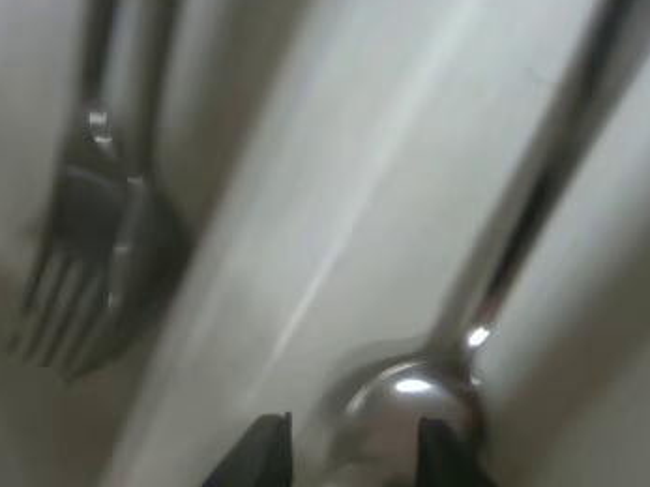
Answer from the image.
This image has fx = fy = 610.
Quick sanity check: is the thin metal utensil @ (424, 386) closer than 32 millimeters to the end effector tips? no
